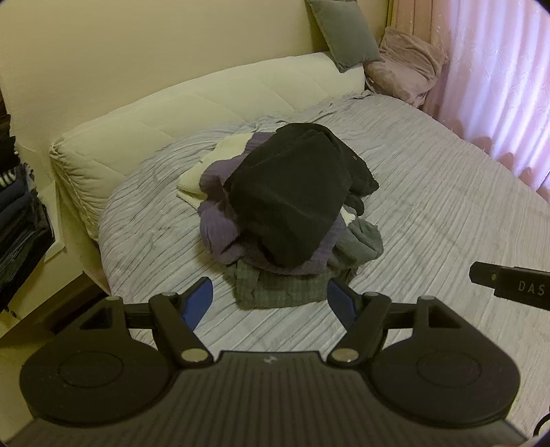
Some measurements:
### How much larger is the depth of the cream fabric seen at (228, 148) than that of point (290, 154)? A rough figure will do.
17 cm

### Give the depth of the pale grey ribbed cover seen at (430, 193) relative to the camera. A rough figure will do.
69 cm

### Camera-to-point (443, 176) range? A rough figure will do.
75 cm

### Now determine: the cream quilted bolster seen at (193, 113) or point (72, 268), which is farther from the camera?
the cream quilted bolster seen at (193, 113)

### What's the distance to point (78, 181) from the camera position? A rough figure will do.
59 cm

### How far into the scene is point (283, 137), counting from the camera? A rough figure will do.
52 cm

